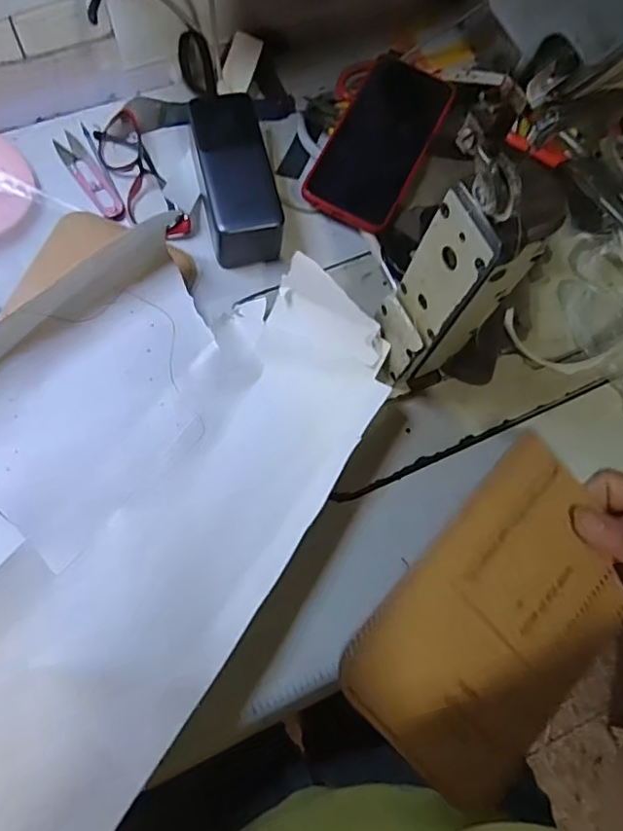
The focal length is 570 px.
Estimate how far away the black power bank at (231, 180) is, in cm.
46.0
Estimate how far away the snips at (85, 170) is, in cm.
48.2
